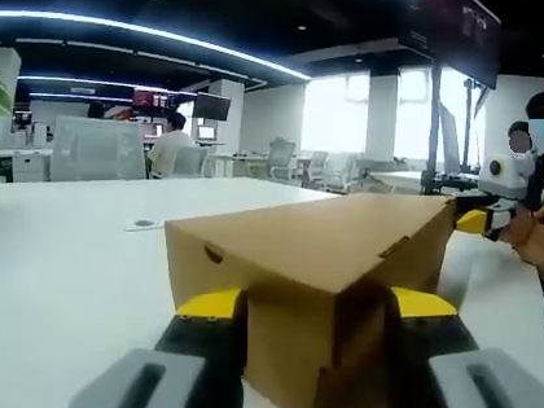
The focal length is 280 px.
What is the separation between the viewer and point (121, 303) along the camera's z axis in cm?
22.8

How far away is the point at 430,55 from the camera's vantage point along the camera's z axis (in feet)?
2.223

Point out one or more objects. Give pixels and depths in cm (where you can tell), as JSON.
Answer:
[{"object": "small round disc", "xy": [145, 224], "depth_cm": 46.7}, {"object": "white table", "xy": [33, 260]}, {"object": "brown cardboard shoe box", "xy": [317, 248], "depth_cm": 13.7}]

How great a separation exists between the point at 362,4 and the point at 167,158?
2.904 metres

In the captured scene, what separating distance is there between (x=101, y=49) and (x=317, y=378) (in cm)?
538.6

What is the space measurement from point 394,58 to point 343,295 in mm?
4958

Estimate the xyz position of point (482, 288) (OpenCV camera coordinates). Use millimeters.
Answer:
(265, 120, 263)

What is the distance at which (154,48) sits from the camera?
12.874 ft

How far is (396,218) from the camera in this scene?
7.54 inches

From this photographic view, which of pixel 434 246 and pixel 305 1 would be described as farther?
pixel 305 1

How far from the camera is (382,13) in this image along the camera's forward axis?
2.650m

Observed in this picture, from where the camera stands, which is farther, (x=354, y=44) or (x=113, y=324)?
(x=354, y=44)

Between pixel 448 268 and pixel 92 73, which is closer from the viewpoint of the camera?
pixel 448 268

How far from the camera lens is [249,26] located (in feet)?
11.024

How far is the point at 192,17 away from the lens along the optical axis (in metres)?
2.974

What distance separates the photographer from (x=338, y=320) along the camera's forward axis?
0.309 ft

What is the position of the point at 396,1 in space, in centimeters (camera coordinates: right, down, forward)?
(141.3, -237.8, 229.7)

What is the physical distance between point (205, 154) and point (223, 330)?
9.819 ft
